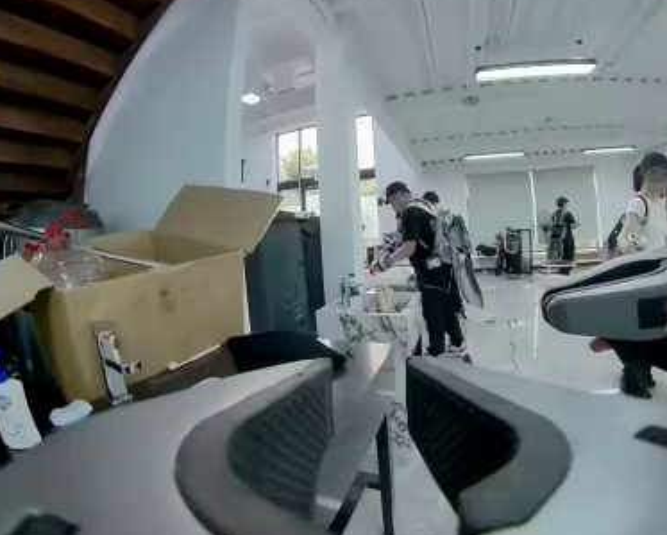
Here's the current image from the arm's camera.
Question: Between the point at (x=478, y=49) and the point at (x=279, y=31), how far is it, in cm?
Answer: 184.0 centimeters.

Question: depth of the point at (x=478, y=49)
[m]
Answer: 1.784 meters.

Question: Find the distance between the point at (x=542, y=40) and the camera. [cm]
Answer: 146.7 centimeters.

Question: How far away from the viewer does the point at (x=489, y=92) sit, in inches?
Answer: 94.8 inches.

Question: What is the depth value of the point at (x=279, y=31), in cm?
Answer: 183.9 centimeters.

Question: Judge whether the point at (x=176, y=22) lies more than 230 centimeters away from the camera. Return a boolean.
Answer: False

